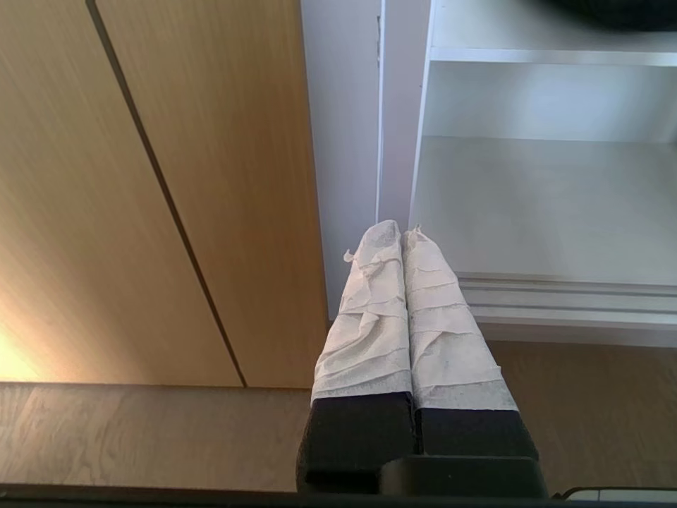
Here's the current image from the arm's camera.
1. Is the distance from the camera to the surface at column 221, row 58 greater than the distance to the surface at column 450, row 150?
No
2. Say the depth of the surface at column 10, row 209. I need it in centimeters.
52.8 cm
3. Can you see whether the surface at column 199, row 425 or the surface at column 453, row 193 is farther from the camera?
The surface at column 453, row 193
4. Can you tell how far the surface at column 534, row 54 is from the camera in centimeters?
58.9 cm
